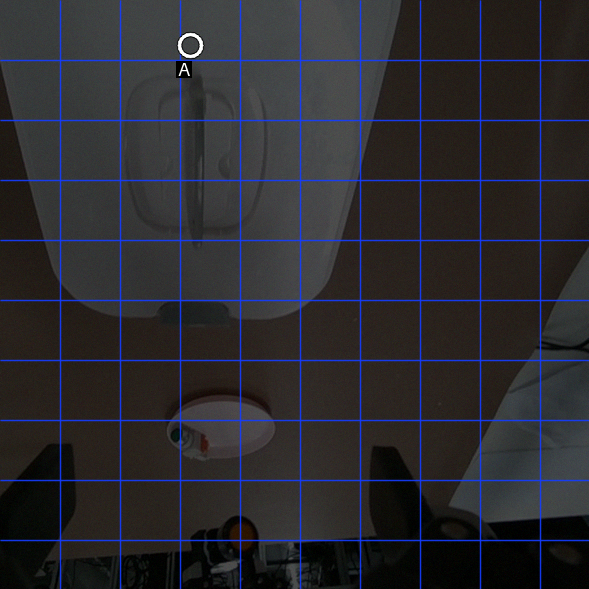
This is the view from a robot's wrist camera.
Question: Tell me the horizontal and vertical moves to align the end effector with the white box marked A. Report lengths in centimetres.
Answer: 2.7 left, then 19.1 up

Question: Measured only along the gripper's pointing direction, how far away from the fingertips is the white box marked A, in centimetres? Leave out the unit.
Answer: 15.0

